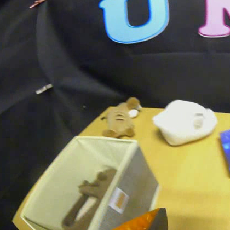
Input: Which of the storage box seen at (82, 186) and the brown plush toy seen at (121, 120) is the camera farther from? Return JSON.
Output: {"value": "brown plush toy"}
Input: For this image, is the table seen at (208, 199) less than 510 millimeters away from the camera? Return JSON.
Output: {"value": true}
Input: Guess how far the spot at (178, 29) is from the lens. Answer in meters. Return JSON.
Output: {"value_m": 0.619}
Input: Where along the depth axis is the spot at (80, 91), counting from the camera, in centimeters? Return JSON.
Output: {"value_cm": 114.6}
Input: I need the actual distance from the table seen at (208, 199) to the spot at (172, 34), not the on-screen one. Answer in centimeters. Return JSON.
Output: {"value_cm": 68.3}
